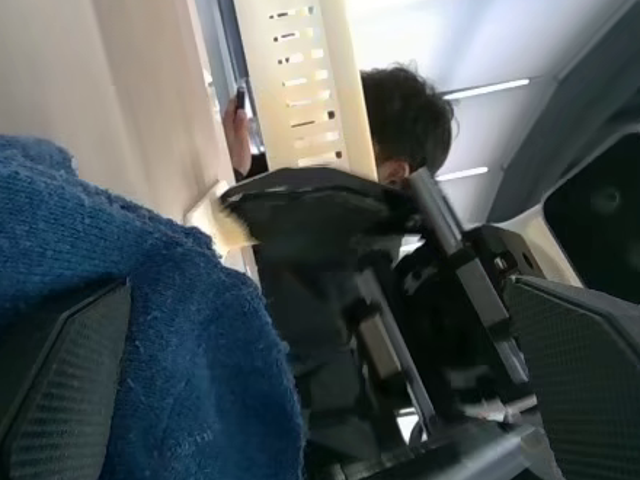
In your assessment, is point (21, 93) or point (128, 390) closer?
point (128, 390)

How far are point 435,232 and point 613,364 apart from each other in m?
0.092

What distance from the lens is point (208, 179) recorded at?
1.315 feet

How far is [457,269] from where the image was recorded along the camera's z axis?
157 mm

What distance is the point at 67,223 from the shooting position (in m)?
0.086

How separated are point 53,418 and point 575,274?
0.469 ft

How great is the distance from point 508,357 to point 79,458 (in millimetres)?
111

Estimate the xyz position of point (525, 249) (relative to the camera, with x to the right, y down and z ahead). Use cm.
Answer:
(5.6, 0.3, 16.3)

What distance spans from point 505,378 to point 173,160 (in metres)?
0.214

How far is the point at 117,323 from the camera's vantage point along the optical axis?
9.4cm

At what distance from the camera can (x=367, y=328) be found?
0.170 metres

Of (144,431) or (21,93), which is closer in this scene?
(144,431)

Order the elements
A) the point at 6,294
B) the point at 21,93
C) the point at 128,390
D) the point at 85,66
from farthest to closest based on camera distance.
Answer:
the point at 85,66 → the point at 21,93 → the point at 128,390 → the point at 6,294

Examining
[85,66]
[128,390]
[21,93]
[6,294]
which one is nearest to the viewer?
[6,294]

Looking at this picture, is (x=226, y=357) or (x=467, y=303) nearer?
(x=226, y=357)

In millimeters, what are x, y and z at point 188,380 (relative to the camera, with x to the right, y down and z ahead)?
(-26, 28, 111)

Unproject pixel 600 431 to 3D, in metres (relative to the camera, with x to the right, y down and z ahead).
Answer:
(0.036, 0.025, 0.076)

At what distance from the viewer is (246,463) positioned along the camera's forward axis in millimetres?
118

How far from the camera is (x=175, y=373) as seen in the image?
0.354ft

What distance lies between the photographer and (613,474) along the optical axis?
7.4cm

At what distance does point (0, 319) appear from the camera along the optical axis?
7.8 centimetres

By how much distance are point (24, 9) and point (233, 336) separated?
0.113 m

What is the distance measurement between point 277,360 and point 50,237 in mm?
55
